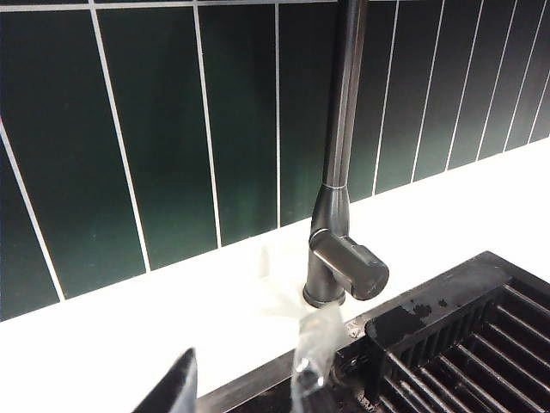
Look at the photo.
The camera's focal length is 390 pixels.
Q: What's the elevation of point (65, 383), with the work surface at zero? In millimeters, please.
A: 0
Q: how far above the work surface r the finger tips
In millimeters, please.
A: 233
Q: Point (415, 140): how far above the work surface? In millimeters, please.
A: 120
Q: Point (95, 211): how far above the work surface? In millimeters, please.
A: 134
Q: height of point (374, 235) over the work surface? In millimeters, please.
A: 0
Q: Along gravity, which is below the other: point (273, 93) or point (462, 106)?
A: point (462, 106)
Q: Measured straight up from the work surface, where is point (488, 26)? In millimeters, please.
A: 258
